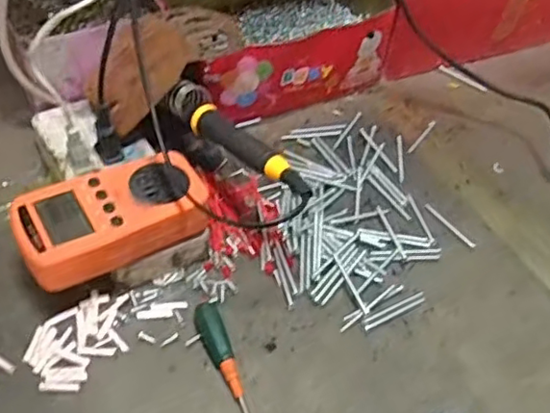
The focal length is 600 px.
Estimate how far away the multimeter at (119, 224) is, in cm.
42.3
